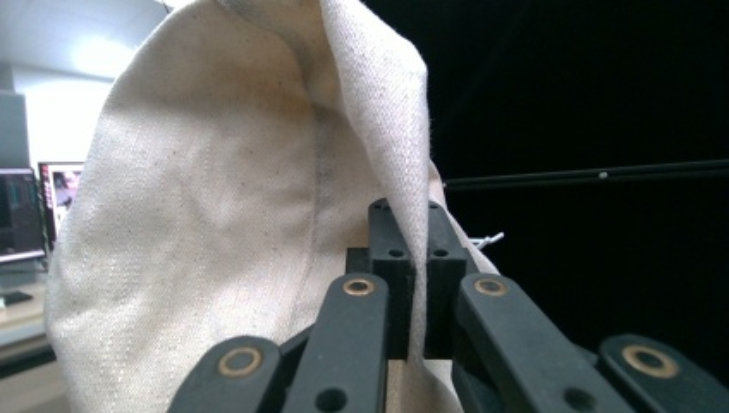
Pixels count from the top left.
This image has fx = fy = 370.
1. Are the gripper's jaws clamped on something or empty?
The jaws are clamped on a piece of fabric.
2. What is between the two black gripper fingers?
A fold of cream-coloured cloth is between the two gripper fingers.
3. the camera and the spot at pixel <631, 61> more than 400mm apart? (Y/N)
Y.
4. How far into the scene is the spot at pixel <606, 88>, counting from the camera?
I'd say 931mm.
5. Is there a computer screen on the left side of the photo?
Yes, there is.
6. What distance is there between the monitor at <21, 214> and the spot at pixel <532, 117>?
Close to 1799mm.
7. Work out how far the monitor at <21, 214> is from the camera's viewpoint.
Around 1379mm.
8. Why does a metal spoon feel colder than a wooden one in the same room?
Metal conducts heat away from your hand faster than wood does.
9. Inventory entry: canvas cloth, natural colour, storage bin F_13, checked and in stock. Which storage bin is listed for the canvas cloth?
The canvas cloth is listed in storage bin F_13.
